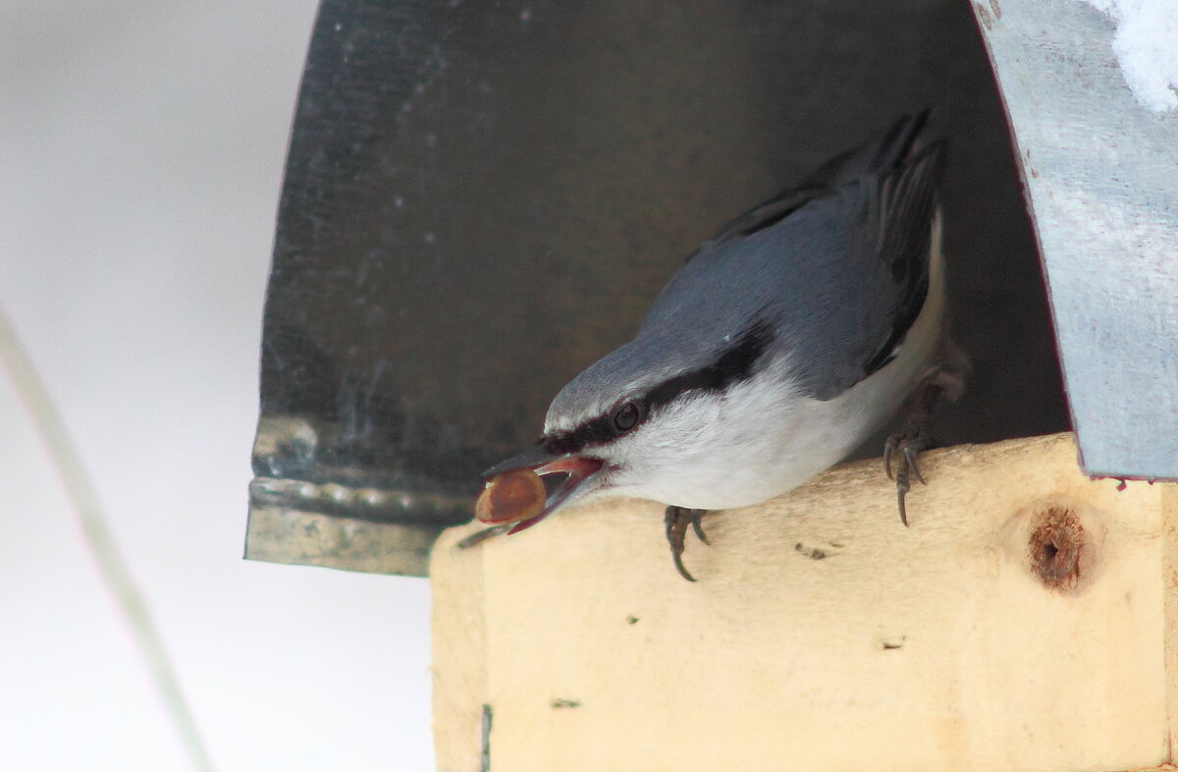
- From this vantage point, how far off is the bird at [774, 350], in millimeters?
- ~330mm
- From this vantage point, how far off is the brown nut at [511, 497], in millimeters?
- ~303mm
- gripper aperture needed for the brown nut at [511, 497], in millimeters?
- ~8mm
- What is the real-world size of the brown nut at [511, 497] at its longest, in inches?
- ~0.5in
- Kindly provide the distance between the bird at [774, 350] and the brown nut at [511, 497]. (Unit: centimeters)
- ~6.1cm
